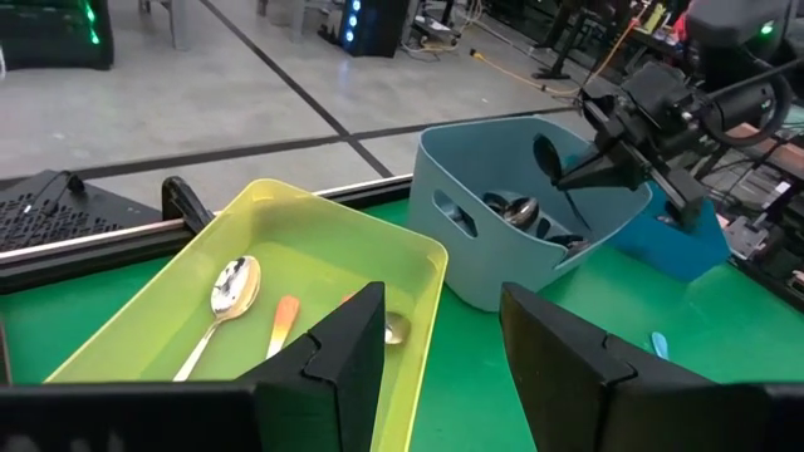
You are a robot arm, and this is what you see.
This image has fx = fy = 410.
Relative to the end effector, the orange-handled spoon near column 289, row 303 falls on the left.
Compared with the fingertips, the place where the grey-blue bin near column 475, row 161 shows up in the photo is higher.
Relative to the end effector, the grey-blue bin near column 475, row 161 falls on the right.
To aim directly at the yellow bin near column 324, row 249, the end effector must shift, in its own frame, down.
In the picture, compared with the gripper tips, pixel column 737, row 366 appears lower.
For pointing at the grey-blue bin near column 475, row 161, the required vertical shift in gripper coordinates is down.
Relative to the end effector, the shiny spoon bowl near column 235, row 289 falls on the left.
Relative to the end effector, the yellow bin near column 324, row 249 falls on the left.
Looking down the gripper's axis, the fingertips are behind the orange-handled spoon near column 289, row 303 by 21 centimetres.
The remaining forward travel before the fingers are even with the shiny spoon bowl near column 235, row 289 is 19 centimetres.
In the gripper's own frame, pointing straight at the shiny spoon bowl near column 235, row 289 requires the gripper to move down.
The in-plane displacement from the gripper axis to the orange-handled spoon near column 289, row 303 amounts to 11 centimetres to the left and 12 centimetres down.
